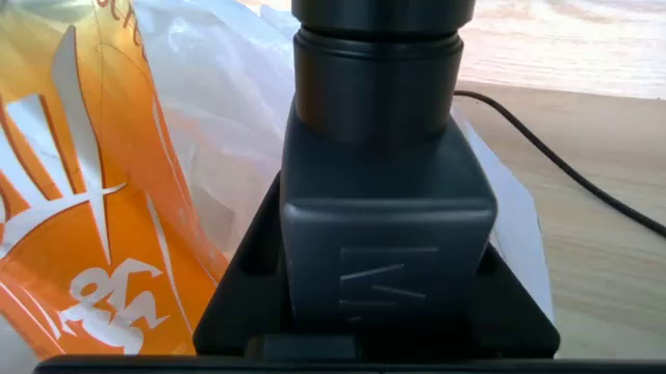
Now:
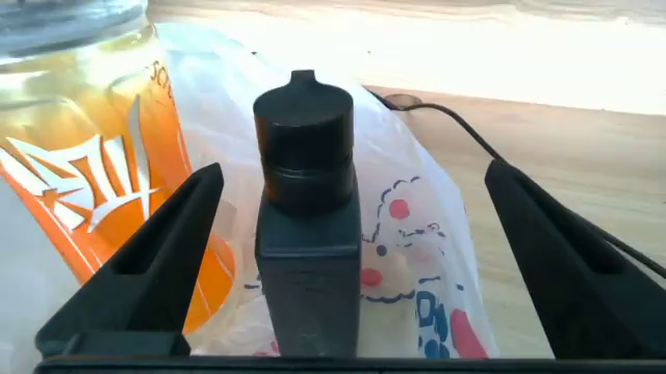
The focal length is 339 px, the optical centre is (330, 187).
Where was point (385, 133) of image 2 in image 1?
hidden
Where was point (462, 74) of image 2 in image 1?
[493, 60]
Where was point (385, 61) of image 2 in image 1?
hidden
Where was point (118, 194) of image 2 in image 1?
[48, 197]
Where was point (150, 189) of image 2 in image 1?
[104, 188]
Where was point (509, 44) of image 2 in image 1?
[549, 24]
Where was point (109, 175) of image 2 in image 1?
[28, 165]
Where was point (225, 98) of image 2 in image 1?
[224, 69]
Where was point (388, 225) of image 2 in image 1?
hidden
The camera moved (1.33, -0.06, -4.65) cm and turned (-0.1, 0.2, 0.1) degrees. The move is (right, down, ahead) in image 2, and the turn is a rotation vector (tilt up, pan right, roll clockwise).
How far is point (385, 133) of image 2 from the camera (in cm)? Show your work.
Match in image 1: hidden, so can't triangulate
Estimated depth ≈ 18.2 cm
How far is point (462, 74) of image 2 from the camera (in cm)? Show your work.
Match in image 1: (493, 60)
Lens distortion: small
Corrected for the turn = (493, 60) rotated by (0.1, -0.2, -0.1) degrees = (491, 59)
Disparity in x = 491 − 462 = 29 px
Pixels from centre = 491 − 330 = 161 px
Depth = (focal length × move right − pixels from centre × move ahead) ÷ disparity = (339 × 1.33 − 161 × (-4.65)) ÷ 29 = (450.87 − (-748.65)) ÷ 29 = 1199.52 ÷ 29 = 41.4 cm
